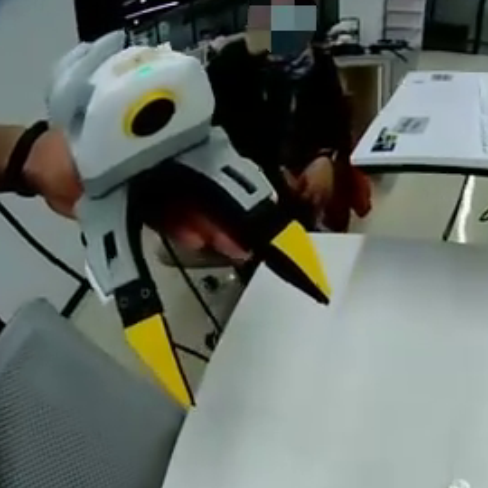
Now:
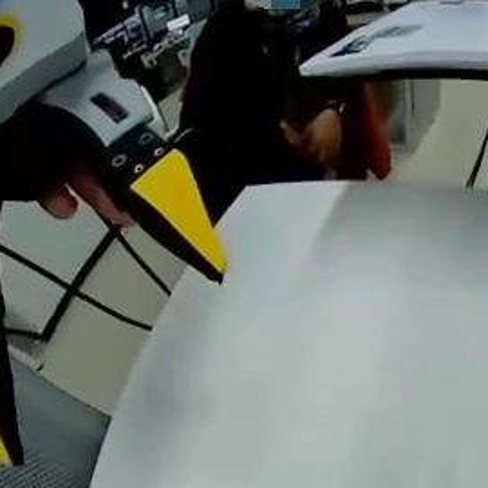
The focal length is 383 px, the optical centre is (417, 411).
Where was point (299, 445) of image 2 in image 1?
[347, 424]
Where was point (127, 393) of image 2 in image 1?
[195, 391]
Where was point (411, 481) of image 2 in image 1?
[426, 444]
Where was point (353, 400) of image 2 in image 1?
[383, 394]
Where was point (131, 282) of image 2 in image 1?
hidden
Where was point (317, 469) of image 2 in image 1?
[361, 438]
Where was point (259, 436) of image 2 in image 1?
[316, 419]
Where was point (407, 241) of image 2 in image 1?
[411, 285]
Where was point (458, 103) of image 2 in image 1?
hidden
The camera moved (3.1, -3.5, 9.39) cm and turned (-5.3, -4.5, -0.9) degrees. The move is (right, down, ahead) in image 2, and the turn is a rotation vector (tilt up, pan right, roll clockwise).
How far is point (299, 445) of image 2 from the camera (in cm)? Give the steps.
In image 1: (347, 424)
Lens distortion: too large to triangulate
Depth: about 19.1 cm
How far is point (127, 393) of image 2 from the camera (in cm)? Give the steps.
In image 1: (195, 391)
Lens distortion: too large to triangulate
Depth: about 20.6 cm
